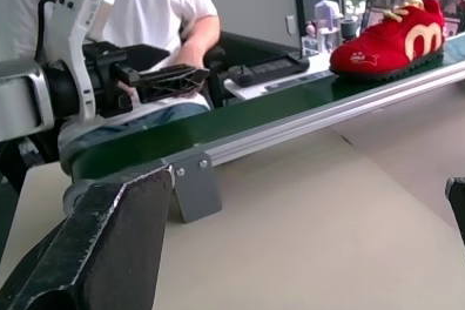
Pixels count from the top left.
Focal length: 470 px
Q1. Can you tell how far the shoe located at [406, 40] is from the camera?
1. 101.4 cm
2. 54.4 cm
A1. 2.

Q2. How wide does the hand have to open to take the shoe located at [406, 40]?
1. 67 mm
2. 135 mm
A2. 1.

